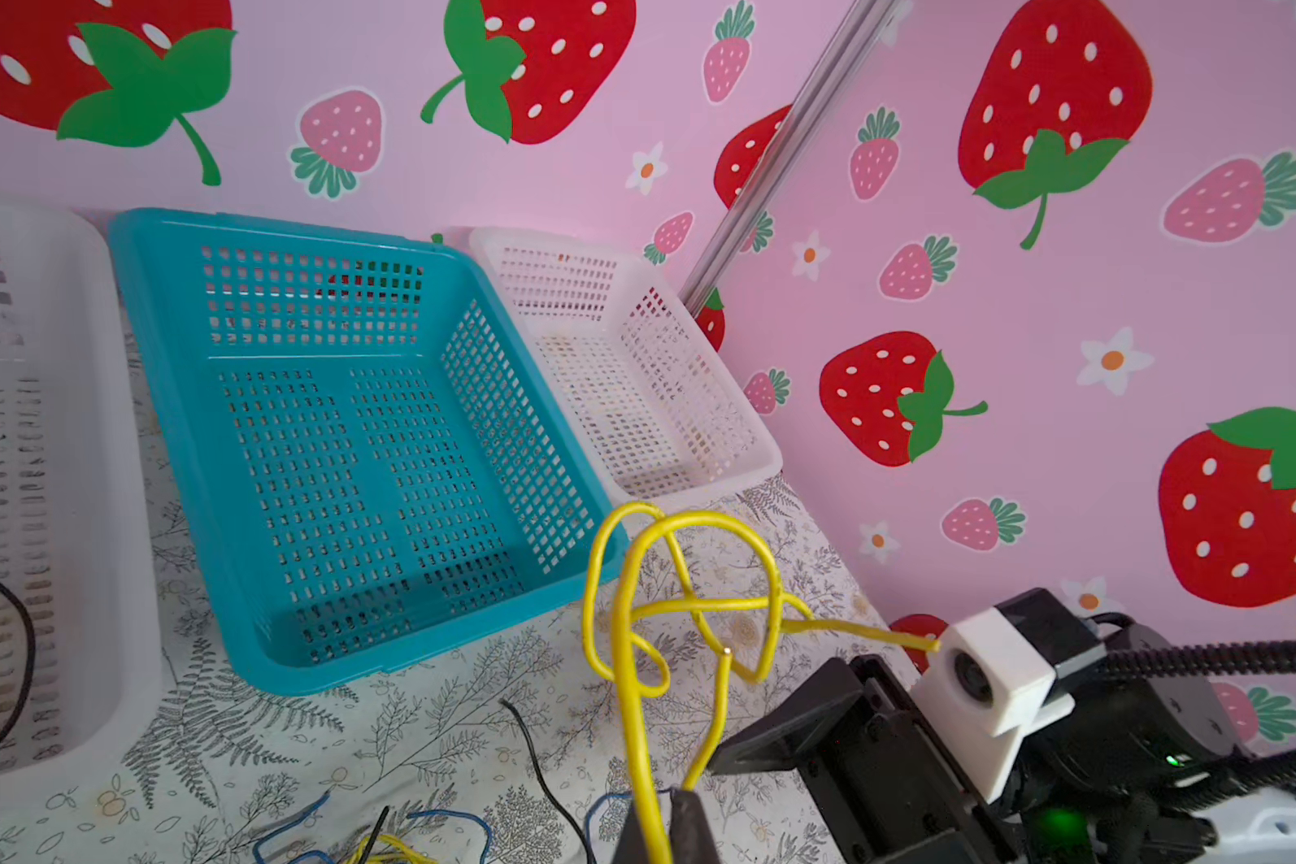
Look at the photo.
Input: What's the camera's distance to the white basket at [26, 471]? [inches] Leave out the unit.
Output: 13.7
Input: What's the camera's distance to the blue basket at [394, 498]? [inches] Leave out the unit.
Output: 18.5
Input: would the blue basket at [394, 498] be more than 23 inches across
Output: No
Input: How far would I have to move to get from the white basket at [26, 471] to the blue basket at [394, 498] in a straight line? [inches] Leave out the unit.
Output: 8.4
